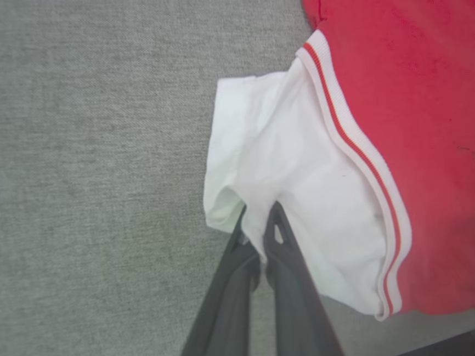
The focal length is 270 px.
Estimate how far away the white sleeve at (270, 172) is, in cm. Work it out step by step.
True size ≈ 12.7 cm
Edges: (220, 79), (340, 301)
Size in pixels = √((340 − 220)² + (301 − 79)²) = 252 px
Depth = focal length × true size ÷ size in pixels = 270 × 12.7 ÷ 252 = 13.6 cm
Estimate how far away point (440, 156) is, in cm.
15.7
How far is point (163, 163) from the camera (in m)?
0.129
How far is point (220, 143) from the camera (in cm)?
13.0
